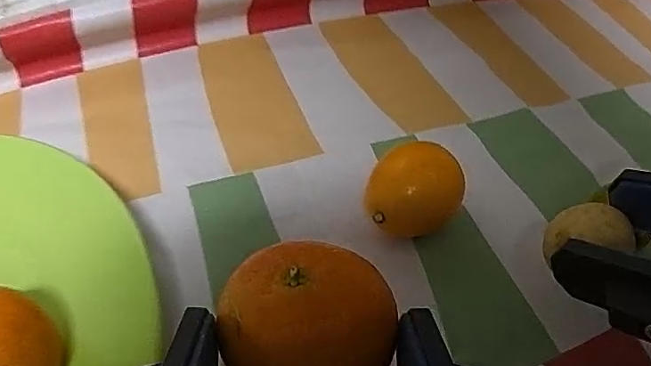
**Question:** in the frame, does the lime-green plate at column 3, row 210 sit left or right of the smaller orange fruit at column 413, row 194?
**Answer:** left

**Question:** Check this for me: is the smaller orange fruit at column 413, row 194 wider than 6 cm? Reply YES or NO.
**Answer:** NO

